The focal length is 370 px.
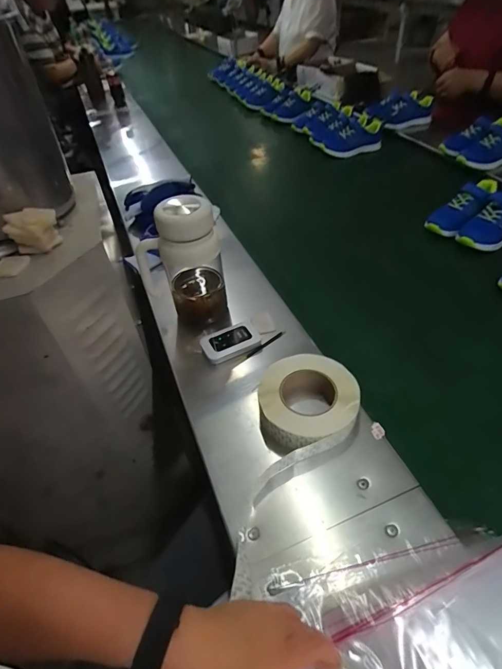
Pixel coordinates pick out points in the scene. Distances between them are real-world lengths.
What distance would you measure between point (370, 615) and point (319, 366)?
0.300 metres

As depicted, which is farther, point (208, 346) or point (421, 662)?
point (208, 346)

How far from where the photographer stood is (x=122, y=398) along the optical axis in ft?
2.384

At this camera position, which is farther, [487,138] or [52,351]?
[487,138]

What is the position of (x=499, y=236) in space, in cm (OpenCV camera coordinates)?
(56.2, -21.8, 83.9)

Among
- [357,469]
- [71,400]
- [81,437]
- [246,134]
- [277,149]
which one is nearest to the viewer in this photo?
[357,469]

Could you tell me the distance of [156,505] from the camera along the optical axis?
1030 mm

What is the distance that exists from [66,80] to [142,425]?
2371mm

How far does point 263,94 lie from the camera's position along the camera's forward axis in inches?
66.42

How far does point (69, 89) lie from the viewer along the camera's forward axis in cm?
227.0

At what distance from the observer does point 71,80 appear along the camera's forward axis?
7.183 ft

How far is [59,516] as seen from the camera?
0.844 meters

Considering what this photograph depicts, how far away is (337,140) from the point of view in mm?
1279

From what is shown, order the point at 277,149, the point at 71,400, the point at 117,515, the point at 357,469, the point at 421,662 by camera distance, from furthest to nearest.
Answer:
1. the point at 277,149
2. the point at 117,515
3. the point at 71,400
4. the point at 357,469
5. the point at 421,662

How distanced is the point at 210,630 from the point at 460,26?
1890 millimetres

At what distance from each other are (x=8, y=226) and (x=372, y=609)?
0.648m

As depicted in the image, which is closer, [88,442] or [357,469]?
[357,469]

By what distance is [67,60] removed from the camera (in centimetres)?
223.8

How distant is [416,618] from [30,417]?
0.644 metres

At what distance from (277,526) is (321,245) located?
90.1 centimetres

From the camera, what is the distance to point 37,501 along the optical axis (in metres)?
0.792

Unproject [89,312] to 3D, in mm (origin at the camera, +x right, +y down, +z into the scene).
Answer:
(-250, -32, 584)

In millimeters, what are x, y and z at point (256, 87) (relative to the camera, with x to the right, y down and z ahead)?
(25, -1106, 1722)
